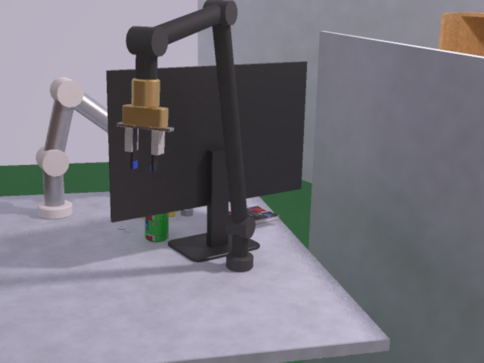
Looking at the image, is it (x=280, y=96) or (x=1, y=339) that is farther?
(x=280, y=96)

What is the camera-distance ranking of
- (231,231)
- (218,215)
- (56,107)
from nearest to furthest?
(231,231) → (218,215) → (56,107)

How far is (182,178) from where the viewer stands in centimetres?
179.3

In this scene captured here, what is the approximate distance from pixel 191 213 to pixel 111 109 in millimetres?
615

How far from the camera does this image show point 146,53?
1.263m

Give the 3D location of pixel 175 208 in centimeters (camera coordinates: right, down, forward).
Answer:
(-17.5, 7.1, 180.3)

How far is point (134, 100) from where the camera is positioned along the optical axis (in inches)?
50.59

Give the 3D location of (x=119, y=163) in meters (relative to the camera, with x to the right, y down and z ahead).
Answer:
(-0.302, -0.044, 1.678)

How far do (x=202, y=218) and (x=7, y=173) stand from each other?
4501 millimetres

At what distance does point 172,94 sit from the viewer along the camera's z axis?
67.63 inches

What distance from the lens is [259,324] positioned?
1465 millimetres

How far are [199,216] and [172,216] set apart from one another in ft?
0.281

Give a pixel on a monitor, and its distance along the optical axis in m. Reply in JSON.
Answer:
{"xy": [203, 147], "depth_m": 1.807}

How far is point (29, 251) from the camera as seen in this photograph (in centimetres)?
184.1

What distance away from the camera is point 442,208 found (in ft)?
5.474

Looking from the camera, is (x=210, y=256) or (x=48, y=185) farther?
(x=48, y=185)

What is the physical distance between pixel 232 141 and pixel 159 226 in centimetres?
42.7

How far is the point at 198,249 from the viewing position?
1857mm
